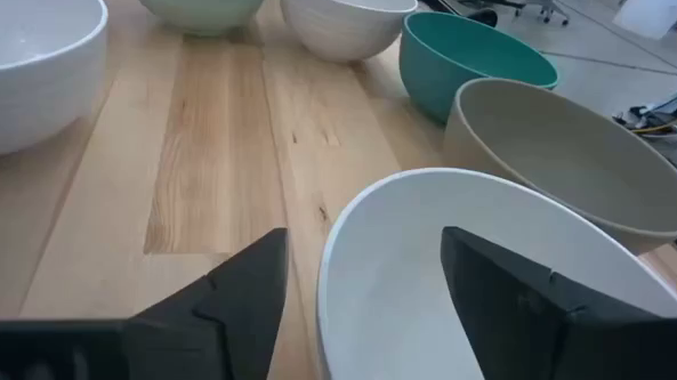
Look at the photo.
1. Determine the displacement, expressed in the gripper frame, that brings the fingertips to the teal bowl at (457,50). (Unit: millimetres) Reply in plain English.
The TCP reaches the teal bowl at (457,50) after a tool-frame translation of 128 mm to the right, 43 mm up and 329 mm forward.
2. Does the robot need to move its hand up or down, as its camera sees things, to point at the white bowl at (35,15)? Reply in plain English.
To point right at the white bowl at (35,15), the image-frame shift for the gripper is up.
3. To aim straight at the top bowl at (345,7), how far up or down in the gripper's own frame should the gripper travel in millimetres? Reply in plain English.
To bring the jaws onto the top bowl at (345,7) vertically in the wrist view, the gripper should travel 81 mm up.
4. Test item: indicate whether the taupe grey bowl at (525,136) is located left or right of the gripper. Reply in plain English.
With the gripper as reference, the taupe grey bowl at (525,136) sits to the right.
5. What lateral offset do the fingertips have to make up to be aligned with the white bowl at (35,15) in millimetres? Reply in plain English.
Compared with the fingertips, the white bowl at (35,15) sits off to the side by 210 mm to the left.
6. How far in front of the tool tip does the top bowl at (345,7) sit along the tool axis, ignoring sideways offset in millimetres? Reply in plain English.
In the pointing direction, the distance still to close between the jaws and the top bowl at (345,7) is 267 mm.
